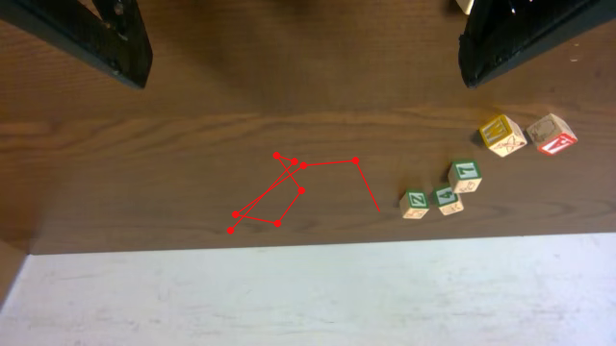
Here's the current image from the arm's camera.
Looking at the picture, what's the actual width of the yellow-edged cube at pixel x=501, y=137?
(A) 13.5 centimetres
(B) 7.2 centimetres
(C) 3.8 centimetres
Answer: (C) 3.8 centimetres
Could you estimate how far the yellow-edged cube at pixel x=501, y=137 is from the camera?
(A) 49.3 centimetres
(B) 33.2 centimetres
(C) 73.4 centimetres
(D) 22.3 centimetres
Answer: (B) 33.2 centimetres
